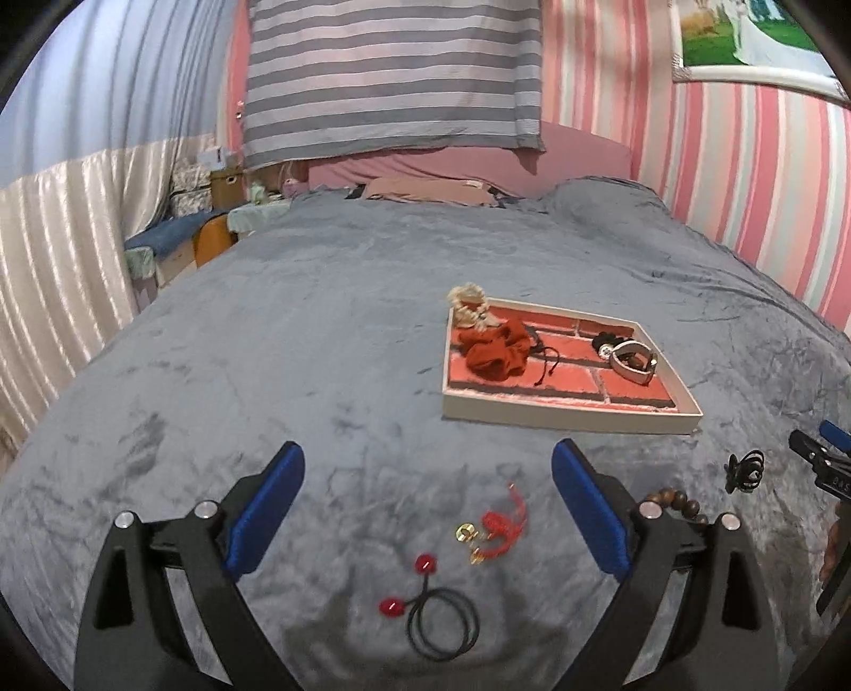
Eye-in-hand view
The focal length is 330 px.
<question>Does the orange scrunchie @ x=498, y=353 come in narrower than 100 mm?
[1] Yes [2] No</question>
<answer>[1]</answer>
<question>Where is the orange scrunchie @ x=498, y=353 vertically in the frame compared to the striped cloth @ x=344, y=77, up or down?
[1] up [2] down</question>
<answer>[2]</answer>
<question>The orange scrunchie @ x=498, y=353 is the goal; which way does the striped cloth @ x=344, y=77 move relative to the camera: farther or closer?
[1] closer [2] farther</question>
<answer>[1]</answer>
<question>right or left: where does the striped cloth @ x=344, y=77 have to go to get to the orange scrunchie @ x=498, y=353?
[1] left [2] right</question>
<answer>[2]</answer>
